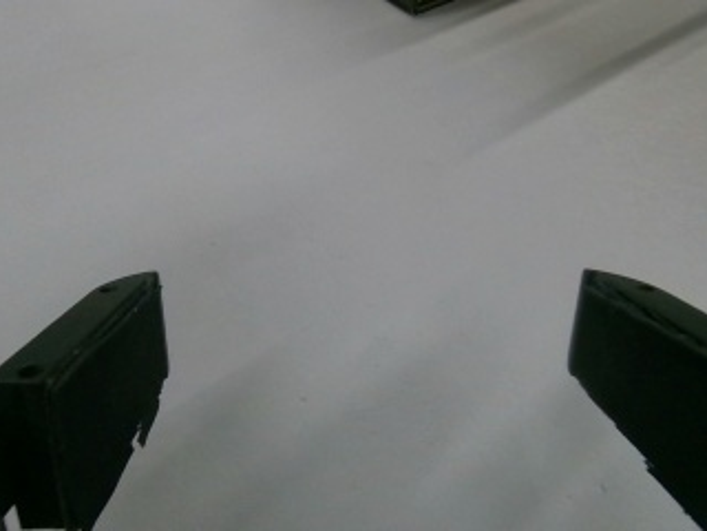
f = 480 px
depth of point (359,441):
11.8 centimeters
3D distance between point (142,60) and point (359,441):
18.5 centimeters
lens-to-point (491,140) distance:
18.7 centimeters
